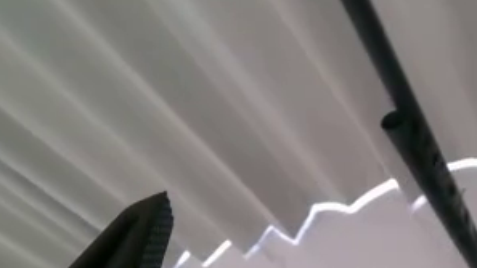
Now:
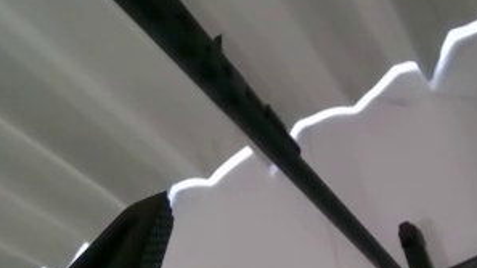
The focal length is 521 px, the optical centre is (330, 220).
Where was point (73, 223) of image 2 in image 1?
[219, 223]
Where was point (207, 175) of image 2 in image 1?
[350, 201]
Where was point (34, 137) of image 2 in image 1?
[214, 154]
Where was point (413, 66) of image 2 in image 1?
out of view
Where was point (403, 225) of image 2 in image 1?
out of view
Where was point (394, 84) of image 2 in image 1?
out of view
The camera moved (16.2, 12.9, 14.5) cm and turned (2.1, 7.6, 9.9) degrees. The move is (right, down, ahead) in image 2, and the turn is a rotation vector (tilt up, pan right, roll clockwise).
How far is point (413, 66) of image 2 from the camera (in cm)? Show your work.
In image 1: out of view, so can't triangulate
Depth ≈ 117.4 cm
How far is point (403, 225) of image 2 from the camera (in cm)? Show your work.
In image 1: out of view, so can't triangulate
Depth ≈ 95.6 cm
